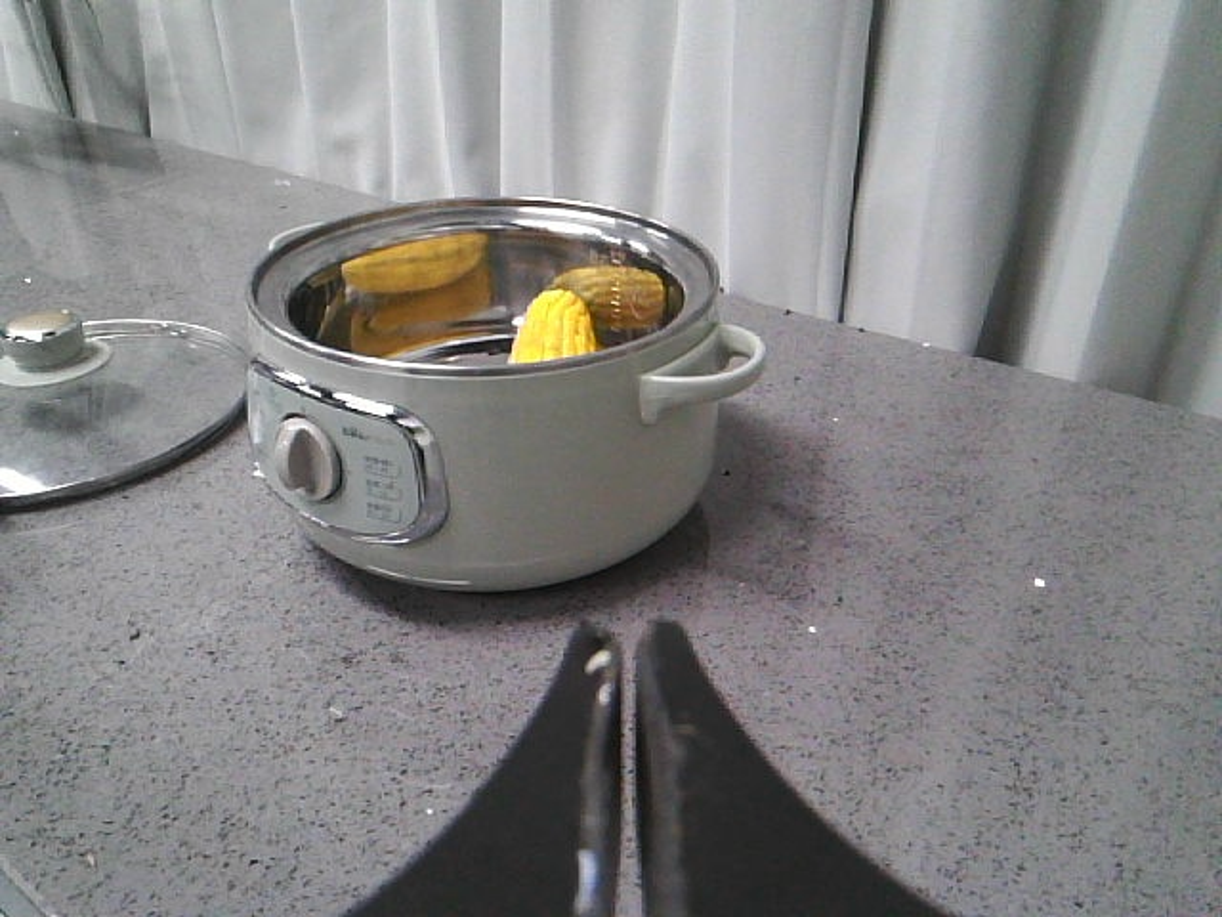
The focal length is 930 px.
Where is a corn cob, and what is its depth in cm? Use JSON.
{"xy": [625, 297], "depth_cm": 54.6}
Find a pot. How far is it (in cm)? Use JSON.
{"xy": [440, 463], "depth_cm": 40.1}
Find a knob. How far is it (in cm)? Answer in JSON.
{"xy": [308, 469], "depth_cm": 42.3}
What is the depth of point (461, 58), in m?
0.908
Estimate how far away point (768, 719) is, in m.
0.399
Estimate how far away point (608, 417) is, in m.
0.412
